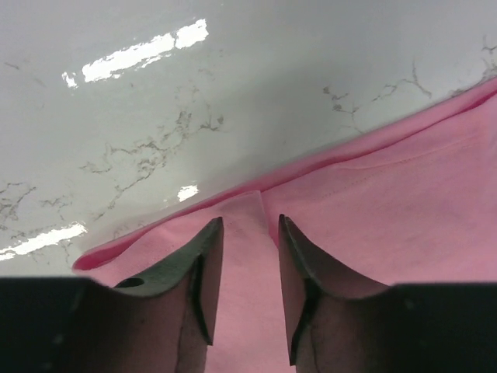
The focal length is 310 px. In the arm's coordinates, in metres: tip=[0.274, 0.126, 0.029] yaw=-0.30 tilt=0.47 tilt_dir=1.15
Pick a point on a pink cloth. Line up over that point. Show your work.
Pink cloth: at (397, 202)
Going straight down, the gripper lands at: (248, 209)
Gap right in the image ≈ 0.085 m
Gap up in the image ≈ 0.000 m
Image right, in the arm's axes = (cos(yaw), sin(yaw)) = (cos(-0.30), sin(-0.30)) = (0.955, -0.296)
Image up, in the arm's axes = (-sin(yaw), cos(yaw)) = (0.296, 0.955)
Move = gap right * image right + gap up * image up = 0.085 * (0.955, -0.296) + 0.000 * (0.296, 0.955) = (0.081, -0.025) m
Goal = tip + move = (0.274, 0.126) + (0.081, -0.025) = (0.355, 0.101) m
Distance to move = sqrt(0.081^2 + (-0.025)^2) = 0.085 m
Already lined up (within 0.02 m)? 0.085 >= 0.02, so no
